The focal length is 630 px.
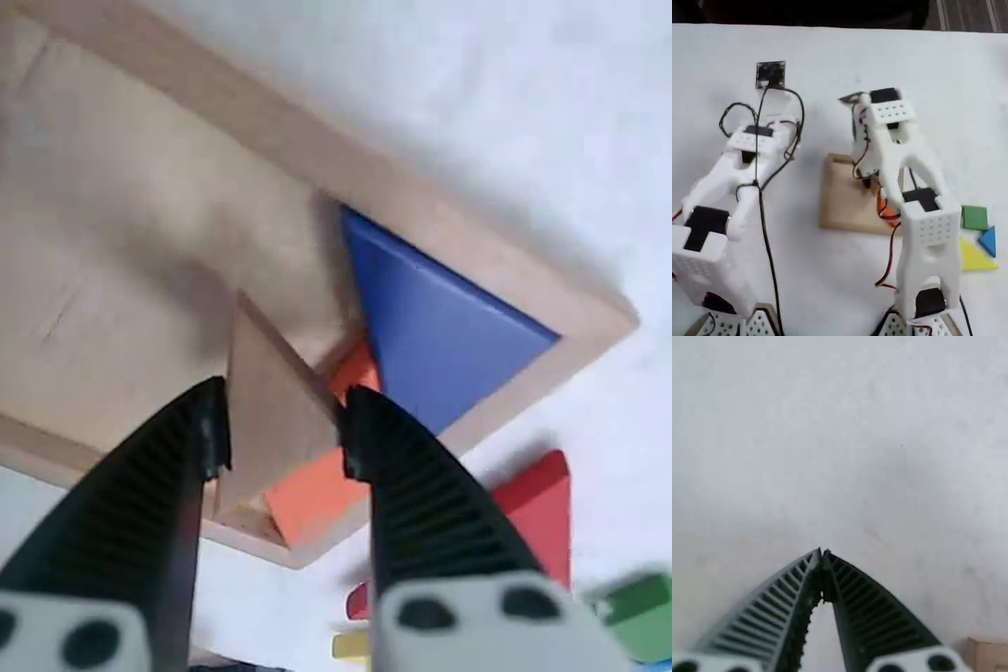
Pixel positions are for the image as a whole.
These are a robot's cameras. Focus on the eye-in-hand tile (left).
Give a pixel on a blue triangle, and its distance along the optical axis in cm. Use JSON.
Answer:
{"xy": [437, 329], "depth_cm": 12.1}

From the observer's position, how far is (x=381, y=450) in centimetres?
10.8

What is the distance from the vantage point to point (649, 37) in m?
0.094

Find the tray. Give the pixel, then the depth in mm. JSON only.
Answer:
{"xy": [123, 238], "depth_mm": 122}

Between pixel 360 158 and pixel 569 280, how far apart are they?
0.145ft

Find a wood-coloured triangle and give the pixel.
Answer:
(271,395)

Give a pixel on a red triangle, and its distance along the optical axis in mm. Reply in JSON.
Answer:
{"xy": [538, 499], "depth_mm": 154}

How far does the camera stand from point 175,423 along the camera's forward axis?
0.371ft

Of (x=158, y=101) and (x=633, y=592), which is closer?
(x=158, y=101)

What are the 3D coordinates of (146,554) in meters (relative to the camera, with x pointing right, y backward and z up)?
(-0.026, -0.087, -0.030)

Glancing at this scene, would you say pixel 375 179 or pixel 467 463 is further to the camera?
pixel 467 463

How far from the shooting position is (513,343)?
0.400 ft

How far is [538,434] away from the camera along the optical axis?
0.496 feet

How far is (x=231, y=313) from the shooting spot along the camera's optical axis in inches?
5.16

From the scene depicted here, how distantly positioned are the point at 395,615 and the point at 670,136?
8.5cm

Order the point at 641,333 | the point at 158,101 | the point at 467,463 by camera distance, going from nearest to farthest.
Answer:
the point at 158,101, the point at 641,333, the point at 467,463

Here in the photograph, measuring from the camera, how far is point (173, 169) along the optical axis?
0.363 ft

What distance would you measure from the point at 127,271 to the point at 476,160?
0.071 meters

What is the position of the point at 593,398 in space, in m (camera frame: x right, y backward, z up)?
(0.057, -0.142, -0.014)

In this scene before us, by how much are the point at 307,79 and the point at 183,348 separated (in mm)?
65

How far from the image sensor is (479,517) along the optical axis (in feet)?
0.302
